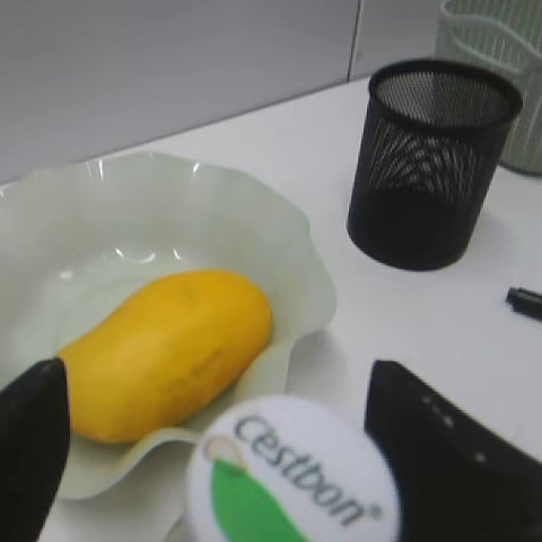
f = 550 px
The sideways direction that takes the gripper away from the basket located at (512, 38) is left.
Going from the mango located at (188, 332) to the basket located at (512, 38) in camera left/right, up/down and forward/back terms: 21.7 cm to the right, 18.1 cm up and 12.7 cm forward.
